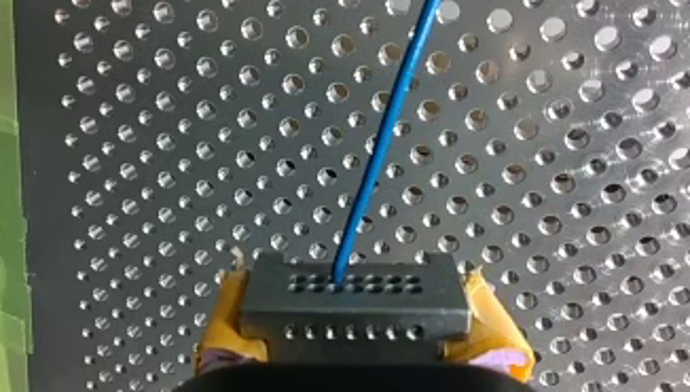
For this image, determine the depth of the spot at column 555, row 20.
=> Roughly 24.3 cm from the viewpoint.
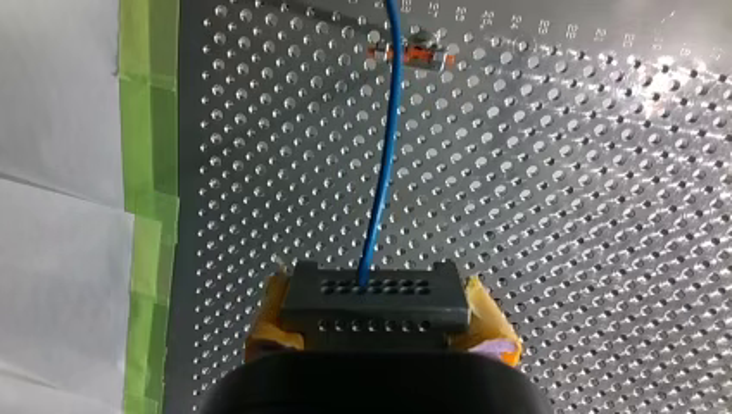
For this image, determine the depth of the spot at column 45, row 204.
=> Roughly 48.7 cm from the viewpoint.
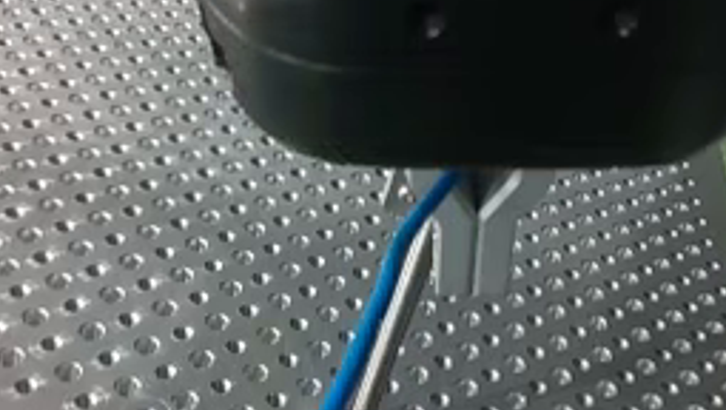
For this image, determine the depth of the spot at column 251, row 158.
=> Roughly 42.3 cm from the viewpoint.
